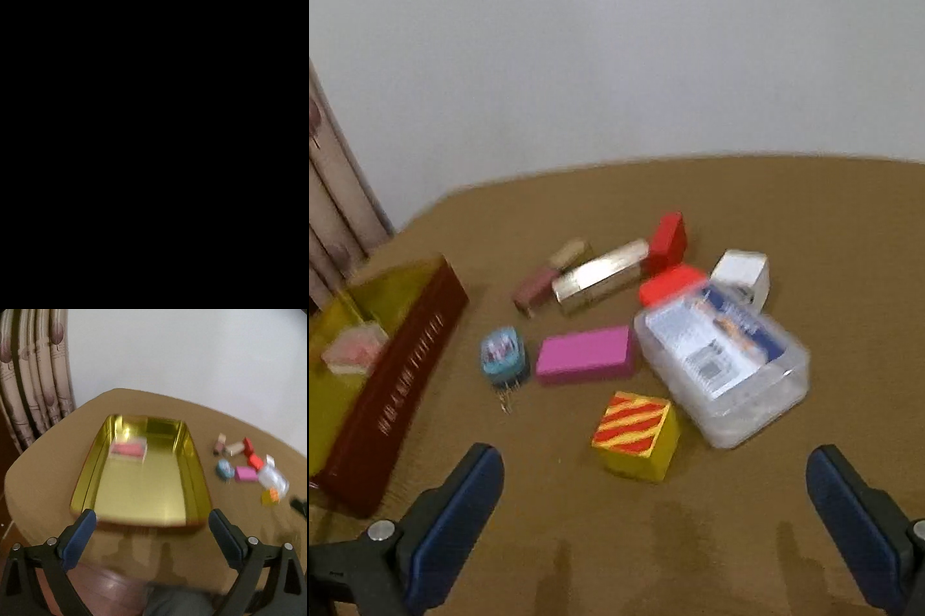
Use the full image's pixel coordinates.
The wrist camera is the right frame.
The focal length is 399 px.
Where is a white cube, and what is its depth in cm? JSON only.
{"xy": [742, 272], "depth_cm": 25.7}
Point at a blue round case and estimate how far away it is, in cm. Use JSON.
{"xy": [502, 353], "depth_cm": 27.8}
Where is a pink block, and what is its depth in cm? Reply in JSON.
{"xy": [587, 356], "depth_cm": 26.0}
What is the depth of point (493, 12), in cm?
41.0
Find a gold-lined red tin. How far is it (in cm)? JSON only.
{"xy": [402, 376], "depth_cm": 28.1}
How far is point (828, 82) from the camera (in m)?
0.363
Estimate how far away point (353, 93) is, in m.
0.590
